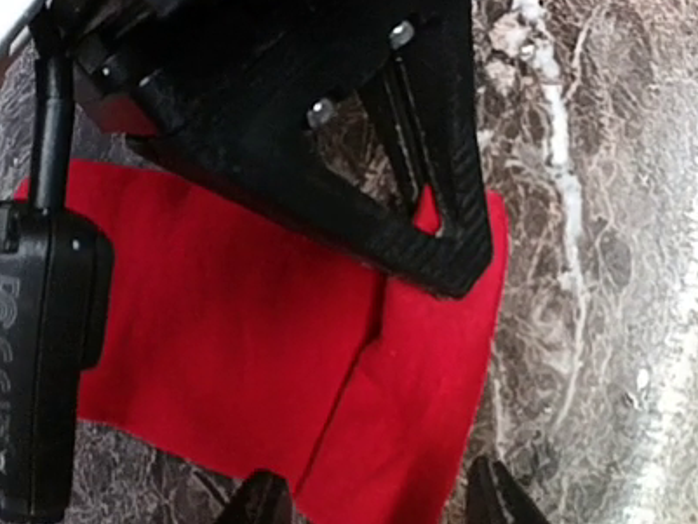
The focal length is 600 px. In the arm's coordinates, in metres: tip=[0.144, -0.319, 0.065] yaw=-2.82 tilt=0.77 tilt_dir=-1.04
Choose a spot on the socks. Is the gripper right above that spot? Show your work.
Socks: pixel (397, 436)
Going straight down, the gripper lands at: (410, 455)
Offset right in the picture ≈ -0.003 m
Offset up in the picture ≈ 0.005 m
Picture right, in the arm's axes = (cos(yaw), sin(yaw)) = (cos(-2.82), sin(-2.82)) = (-0.949, -0.316)
Picture up, in the arm's axes = (-sin(yaw), cos(yaw)) = (0.316, -0.949)
Move = offset right × picture right + offset up × picture up = -0.003 × (-0.949, -0.316) + 0.005 × (0.316, -0.949) = (0.004, -0.004) m
New position = tip + move = (0.144, -0.319) + (0.004, -0.004) = (0.148, -0.323) m
Length of the move = √(0.004² + (-0.004)²) = 0.006 m
Lined up (within 0.02 m)? 0.006 < 0.02, so yes
